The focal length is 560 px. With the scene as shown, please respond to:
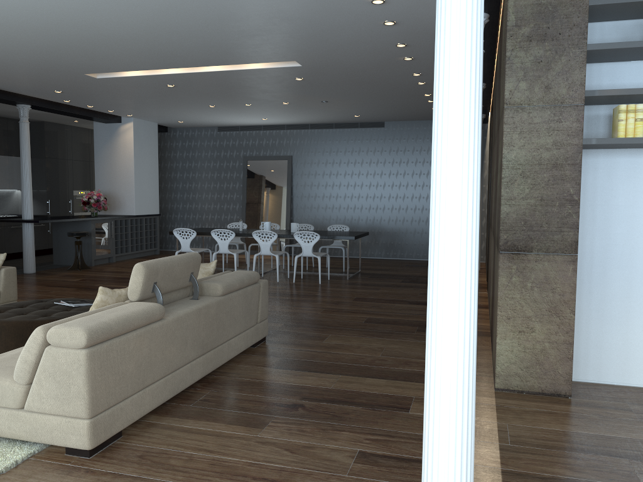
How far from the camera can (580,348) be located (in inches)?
165

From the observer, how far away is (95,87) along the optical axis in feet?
27.7

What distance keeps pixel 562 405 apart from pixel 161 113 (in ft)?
31.2

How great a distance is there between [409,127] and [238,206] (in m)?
4.34

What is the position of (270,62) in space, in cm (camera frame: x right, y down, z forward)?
(-62, -217, 676)

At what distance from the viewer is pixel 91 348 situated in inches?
115

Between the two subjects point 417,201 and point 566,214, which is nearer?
point 566,214

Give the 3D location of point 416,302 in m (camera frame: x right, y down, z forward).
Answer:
(1.24, 0.80, 7.32)

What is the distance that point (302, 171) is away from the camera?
12705 mm

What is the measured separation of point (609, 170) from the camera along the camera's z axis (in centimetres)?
405

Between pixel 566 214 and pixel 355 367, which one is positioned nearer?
pixel 566 214

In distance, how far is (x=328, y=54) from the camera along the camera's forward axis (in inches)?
251

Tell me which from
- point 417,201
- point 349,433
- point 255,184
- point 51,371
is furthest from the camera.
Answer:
point 255,184

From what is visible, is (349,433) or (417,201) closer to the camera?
(349,433)

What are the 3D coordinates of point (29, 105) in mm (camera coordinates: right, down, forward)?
(-4981, -2322, 9510)

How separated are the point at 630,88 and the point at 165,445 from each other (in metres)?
3.61

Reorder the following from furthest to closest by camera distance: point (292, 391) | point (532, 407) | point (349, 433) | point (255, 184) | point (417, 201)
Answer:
1. point (255, 184)
2. point (417, 201)
3. point (292, 391)
4. point (532, 407)
5. point (349, 433)

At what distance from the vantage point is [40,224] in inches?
485

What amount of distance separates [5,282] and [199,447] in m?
4.04

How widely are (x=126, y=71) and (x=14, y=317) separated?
166 inches

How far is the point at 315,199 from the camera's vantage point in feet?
41.6

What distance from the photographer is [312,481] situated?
8.93 ft

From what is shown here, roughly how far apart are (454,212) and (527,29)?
8.11ft
